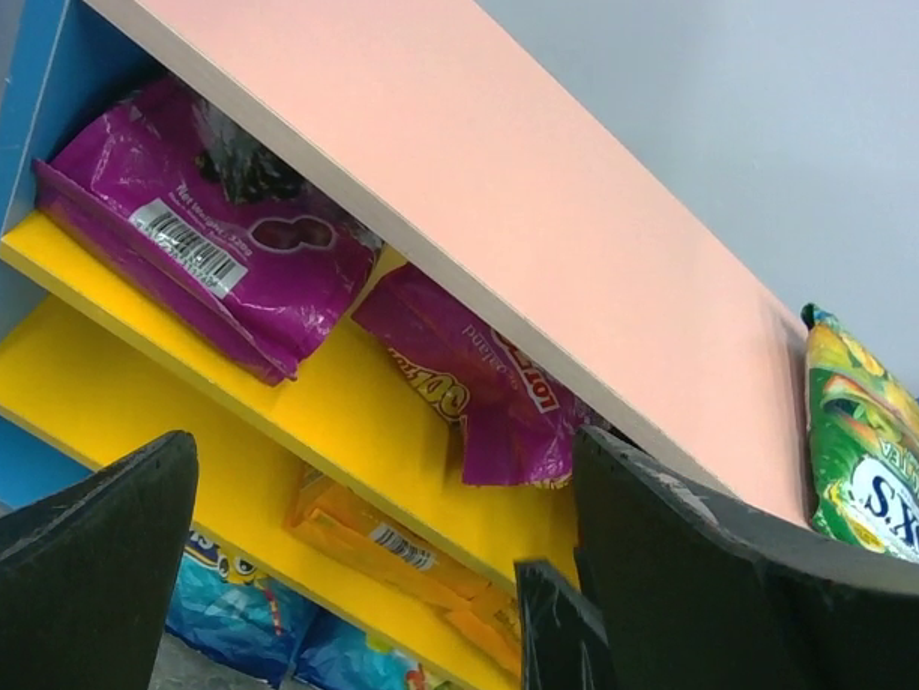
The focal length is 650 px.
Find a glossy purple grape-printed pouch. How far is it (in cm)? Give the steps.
Position in the image: (182, 203)
Edge pixels: (86, 128), (335, 322)
Size in pixels = sqrt((335 - 86)^2 + (322 - 128)^2) = 316 px
True size ≈ 12.0 cm
Distance from the camera = focal length * true size / size in pixels = 650 * 12.0 / 316 = 24.7 cm
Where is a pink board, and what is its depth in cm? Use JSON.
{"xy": [391, 90], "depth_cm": 24.0}
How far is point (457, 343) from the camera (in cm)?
31.1
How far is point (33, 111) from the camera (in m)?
0.218
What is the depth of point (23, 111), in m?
0.219
